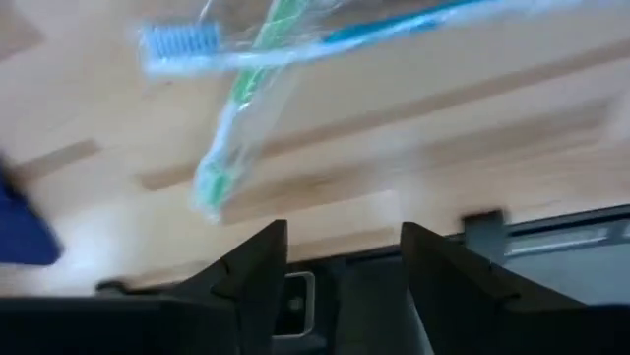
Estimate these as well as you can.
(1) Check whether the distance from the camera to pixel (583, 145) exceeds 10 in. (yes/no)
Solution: no
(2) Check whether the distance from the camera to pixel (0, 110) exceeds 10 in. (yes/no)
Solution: no
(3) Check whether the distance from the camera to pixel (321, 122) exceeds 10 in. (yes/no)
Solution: no
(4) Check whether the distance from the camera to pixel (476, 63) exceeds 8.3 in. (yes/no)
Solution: no
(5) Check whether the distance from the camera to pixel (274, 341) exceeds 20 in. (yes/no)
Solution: no
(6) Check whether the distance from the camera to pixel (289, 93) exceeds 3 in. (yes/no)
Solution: yes
